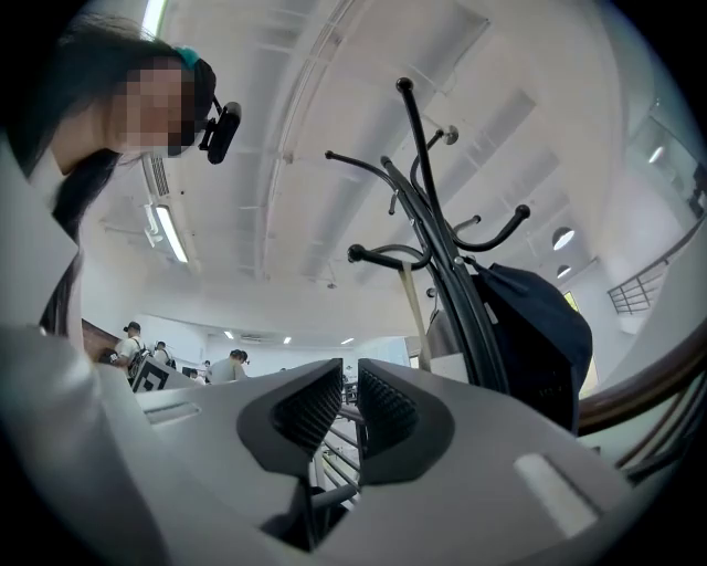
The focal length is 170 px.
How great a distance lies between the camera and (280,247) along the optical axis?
3074 millimetres

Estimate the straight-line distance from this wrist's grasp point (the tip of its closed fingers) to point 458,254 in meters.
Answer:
0.191

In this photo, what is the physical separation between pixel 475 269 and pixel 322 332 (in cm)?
383.0

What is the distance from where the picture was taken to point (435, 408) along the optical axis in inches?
2.08

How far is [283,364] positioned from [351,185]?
4.521 metres

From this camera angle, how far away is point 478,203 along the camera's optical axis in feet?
8.671

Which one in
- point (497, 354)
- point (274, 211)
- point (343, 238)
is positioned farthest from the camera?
point (343, 238)

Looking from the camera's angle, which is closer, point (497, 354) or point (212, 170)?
point (497, 354)

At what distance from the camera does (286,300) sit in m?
3.736

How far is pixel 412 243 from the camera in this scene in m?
3.623

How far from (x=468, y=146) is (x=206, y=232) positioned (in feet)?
14.838

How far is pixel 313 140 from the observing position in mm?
1671

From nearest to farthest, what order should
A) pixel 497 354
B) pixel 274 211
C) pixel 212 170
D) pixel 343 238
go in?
pixel 497 354 → pixel 212 170 → pixel 274 211 → pixel 343 238

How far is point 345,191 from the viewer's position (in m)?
2.399

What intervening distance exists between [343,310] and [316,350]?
1521 millimetres

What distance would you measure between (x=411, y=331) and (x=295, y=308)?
319.3 centimetres

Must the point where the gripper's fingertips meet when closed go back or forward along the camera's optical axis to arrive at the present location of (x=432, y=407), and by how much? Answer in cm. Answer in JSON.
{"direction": "back", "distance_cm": 5.3}

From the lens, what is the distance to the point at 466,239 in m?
3.381

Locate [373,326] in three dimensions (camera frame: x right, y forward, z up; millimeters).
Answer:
(560, 4203, -1205)

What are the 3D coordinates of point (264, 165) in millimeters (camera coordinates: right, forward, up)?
(-1113, 1756, 1457)

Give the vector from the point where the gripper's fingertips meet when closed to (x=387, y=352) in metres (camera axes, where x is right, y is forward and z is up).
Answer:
(1.055, 4.631, -2.109)

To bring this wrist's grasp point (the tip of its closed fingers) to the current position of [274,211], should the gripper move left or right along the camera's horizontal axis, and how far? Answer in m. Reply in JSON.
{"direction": "left", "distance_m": 1.216}

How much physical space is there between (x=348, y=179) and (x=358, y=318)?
310.9cm

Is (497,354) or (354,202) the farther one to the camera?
(354,202)

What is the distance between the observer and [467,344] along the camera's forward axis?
0.166m

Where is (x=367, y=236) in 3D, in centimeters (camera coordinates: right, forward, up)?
(30.0, 324.7, 86.3)

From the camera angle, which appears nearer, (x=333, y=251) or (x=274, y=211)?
(x=274, y=211)
